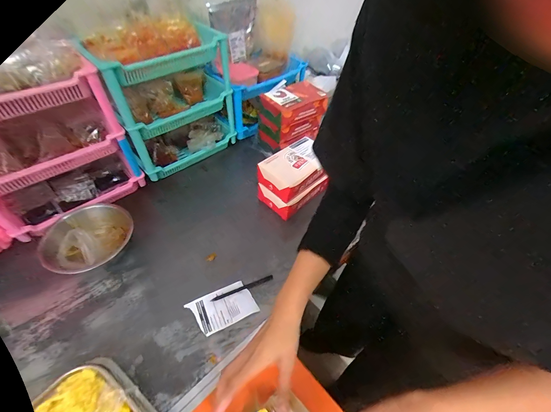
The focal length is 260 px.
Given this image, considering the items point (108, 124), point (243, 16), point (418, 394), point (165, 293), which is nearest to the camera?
point (418, 394)

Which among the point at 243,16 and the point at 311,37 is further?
the point at 311,37

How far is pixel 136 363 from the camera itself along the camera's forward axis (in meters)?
0.469

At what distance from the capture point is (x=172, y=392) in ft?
1.467

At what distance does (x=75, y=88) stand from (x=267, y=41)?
0.667 m

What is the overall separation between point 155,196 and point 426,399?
2.446 ft

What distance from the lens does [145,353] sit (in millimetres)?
482

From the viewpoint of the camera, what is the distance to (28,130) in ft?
1.868

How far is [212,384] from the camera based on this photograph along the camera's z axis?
0.453 meters

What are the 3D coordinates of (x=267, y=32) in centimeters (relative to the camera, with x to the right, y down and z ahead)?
(-2.7, -56.6, 85.0)

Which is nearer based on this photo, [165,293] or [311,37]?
[165,293]

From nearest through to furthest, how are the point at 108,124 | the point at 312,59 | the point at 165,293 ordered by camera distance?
the point at 165,293 < the point at 108,124 < the point at 312,59

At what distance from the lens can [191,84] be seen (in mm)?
778

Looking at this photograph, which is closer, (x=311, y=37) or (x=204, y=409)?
(x=204, y=409)

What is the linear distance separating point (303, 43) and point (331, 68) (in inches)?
6.93

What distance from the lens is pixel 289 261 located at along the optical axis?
2.021ft

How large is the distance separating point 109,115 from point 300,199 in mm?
521

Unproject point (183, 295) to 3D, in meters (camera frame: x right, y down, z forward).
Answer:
(-0.194, 0.190, 0.552)

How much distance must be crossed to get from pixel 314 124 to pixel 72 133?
0.670 m

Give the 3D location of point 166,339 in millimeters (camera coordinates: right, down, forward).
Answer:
(-211, 257, 502)

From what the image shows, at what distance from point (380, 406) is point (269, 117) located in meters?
0.822

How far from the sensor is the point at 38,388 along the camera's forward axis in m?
0.438

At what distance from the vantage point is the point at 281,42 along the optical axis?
3.048 ft
